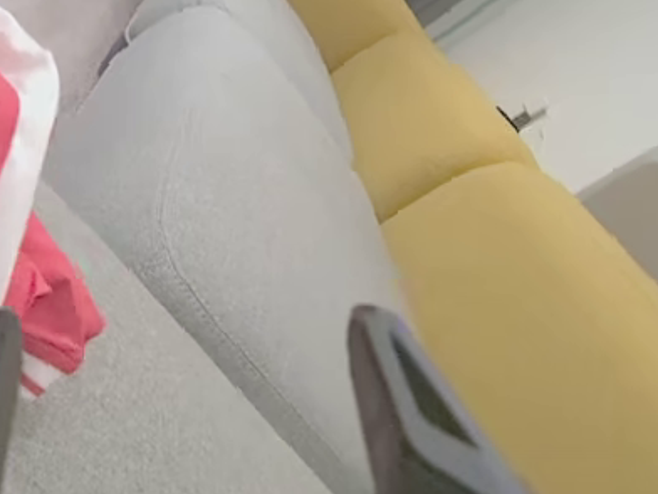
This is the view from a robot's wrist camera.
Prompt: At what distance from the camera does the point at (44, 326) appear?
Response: around 0.255 m

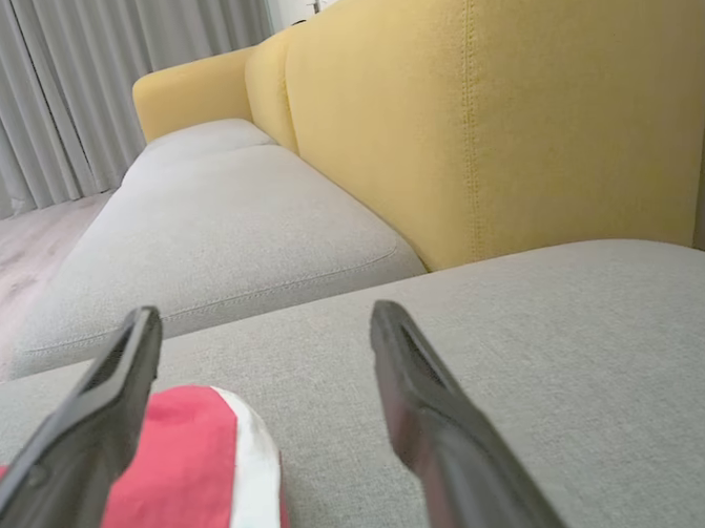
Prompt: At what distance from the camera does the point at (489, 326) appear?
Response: around 0.397 m

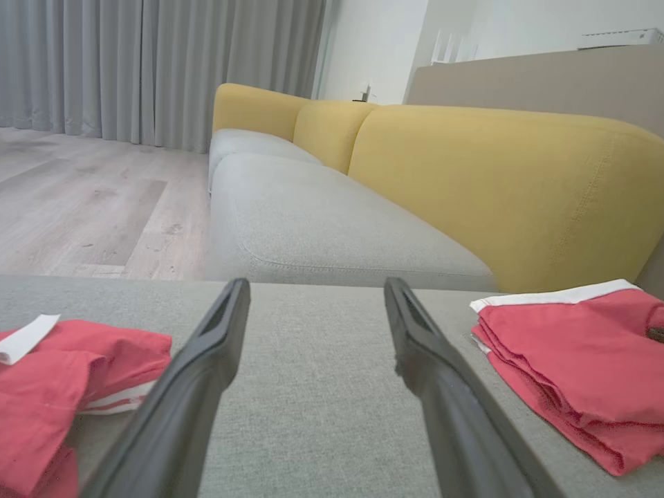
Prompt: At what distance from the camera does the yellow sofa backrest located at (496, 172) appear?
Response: around 0.818 m

